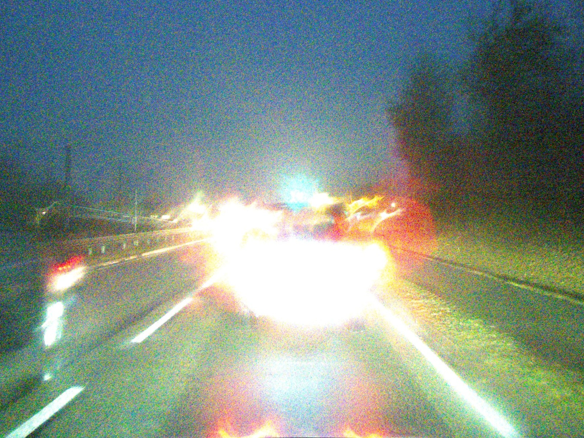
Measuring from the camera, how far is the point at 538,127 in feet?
71.1

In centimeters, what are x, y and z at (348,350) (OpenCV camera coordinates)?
(69, 152, 716)

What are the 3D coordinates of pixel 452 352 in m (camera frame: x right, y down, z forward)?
(1.94, 1.54, 7.11)

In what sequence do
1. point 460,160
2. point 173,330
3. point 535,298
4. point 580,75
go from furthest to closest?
point 460,160, point 580,75, point 535,298, point 173,330

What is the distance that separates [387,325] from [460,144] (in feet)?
80.3

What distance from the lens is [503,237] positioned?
74.4 ft

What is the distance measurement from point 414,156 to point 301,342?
33.5 meters

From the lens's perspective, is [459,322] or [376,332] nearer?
[376,332]

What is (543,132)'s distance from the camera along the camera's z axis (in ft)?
68.6

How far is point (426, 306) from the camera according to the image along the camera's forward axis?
9.62 meters

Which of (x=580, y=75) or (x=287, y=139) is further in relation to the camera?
(x=580, y=75)

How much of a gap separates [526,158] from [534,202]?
1.68 metres

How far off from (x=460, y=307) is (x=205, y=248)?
4497 millimetres

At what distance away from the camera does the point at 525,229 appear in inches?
851

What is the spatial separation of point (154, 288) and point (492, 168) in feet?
57.6

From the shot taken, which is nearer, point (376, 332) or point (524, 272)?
point (376, 332)

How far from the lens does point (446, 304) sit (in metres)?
9.78

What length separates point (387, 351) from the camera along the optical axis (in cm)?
704

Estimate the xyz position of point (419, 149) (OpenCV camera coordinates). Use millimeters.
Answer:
(7759, -3999, 35591)

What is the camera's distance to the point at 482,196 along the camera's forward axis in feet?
91.4

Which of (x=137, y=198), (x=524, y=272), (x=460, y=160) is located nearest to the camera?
(x=524, y=272)

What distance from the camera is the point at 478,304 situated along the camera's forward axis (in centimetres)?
1008

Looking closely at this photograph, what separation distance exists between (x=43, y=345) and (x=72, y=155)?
23.3 meters
